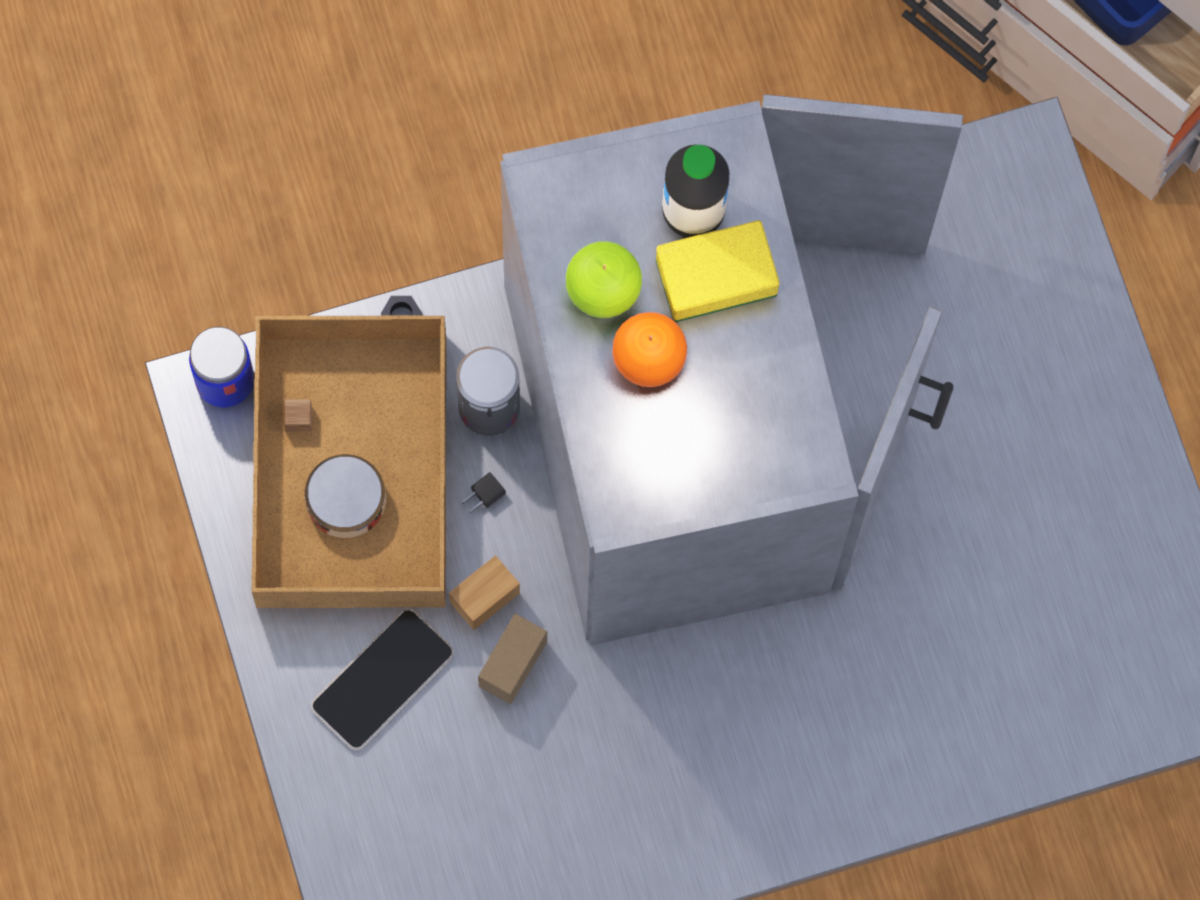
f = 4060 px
i need the depth for the box at x=512, y=658
Tell me briefly.
Answer: 4.23 m.
Depth of the can at x=345, y=496 from the viewer? Tell me briefly.
Answer: 4.28 m or so.
Measured from the camera, is the bottle at x=695, y=190 farther than the spot at x=493, y=217? Reply YES or NO.
Answer: NO
What's the depth to the charger at x=486, y=491? Tell me briefly.
Answer: The depth is 4.31 m.
Who is nearer to the camera, the spot at x=420, y=563 or the spot at x=1171, y=65? Tell me briefly.
Answer: The closer one is the spot at x=420, y=563.
